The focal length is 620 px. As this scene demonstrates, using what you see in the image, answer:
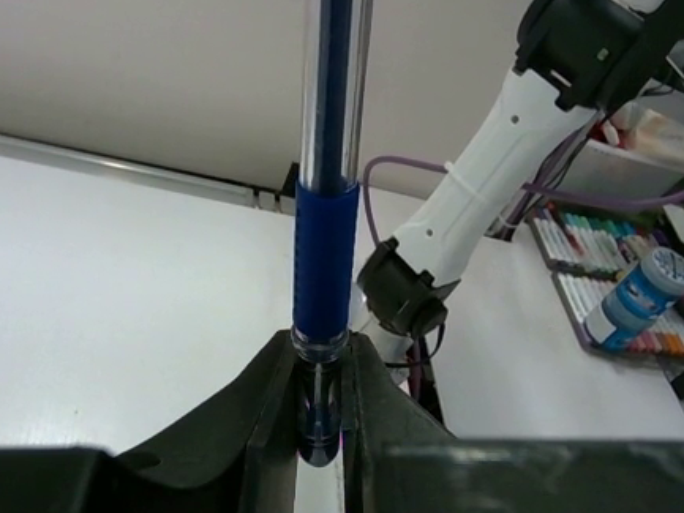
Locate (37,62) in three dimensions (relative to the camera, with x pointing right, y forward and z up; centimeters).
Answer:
(-36.1, 73.5, 23.0)

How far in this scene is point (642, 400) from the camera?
2.622 ft

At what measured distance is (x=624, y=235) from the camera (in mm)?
1038

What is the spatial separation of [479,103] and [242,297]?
1.379ft

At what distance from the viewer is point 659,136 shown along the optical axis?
0.968 metres

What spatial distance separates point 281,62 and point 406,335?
1.274 ft

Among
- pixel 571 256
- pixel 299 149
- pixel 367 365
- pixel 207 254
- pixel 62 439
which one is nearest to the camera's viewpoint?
pixel 367 365

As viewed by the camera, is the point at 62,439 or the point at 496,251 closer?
the point at 62,439

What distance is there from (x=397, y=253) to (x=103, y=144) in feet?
1.549

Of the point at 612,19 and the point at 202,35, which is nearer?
the point at 612,19

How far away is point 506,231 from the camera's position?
3.072ft

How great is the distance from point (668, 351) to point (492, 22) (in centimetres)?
51.2

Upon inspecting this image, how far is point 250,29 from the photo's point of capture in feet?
2.418

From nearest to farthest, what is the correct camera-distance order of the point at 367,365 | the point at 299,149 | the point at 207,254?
the point at 367,365 < the point at 207,254 < the point at 299,149

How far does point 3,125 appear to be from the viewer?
0.789 metres

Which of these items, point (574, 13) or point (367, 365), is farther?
point (574, 13)

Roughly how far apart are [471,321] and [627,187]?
408 millimetres

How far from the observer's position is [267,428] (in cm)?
9.0

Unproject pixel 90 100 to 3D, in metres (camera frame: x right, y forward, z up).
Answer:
(-0.315, 0.777, 0.196)

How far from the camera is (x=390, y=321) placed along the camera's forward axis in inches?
23.02

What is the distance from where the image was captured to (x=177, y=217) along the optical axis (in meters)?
0.745

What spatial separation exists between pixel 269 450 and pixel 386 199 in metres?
0.822

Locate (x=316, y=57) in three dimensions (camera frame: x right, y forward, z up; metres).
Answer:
(-0.004, 0.090, 0.029)
